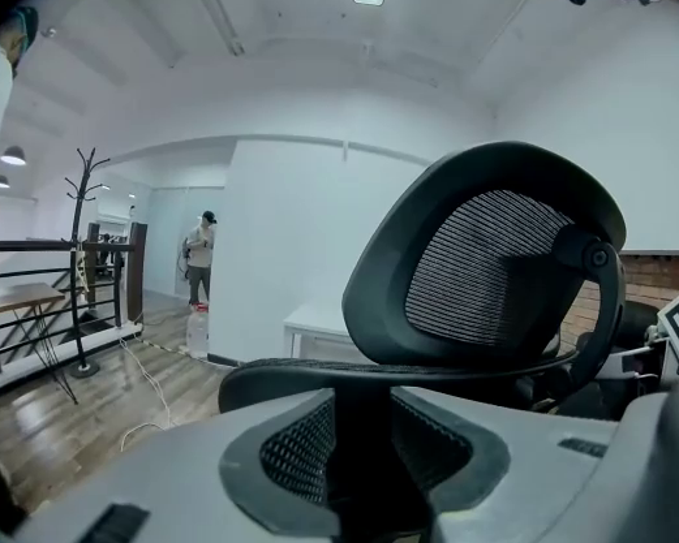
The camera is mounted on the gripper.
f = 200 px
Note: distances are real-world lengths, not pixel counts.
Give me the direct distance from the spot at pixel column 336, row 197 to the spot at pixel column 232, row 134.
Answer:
That's roughly 121.9 centimeters.
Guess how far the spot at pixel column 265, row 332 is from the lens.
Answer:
167.7 centimeters or so.
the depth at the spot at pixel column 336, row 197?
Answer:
About 162.8 centimeters from the camera.
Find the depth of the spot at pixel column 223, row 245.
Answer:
The camera is 168.1 centimeters from the spot at pixel column 223, row 245.
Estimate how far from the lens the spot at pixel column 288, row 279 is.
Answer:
Estimated at 165.8 centimeters.
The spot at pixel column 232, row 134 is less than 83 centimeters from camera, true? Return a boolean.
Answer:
False
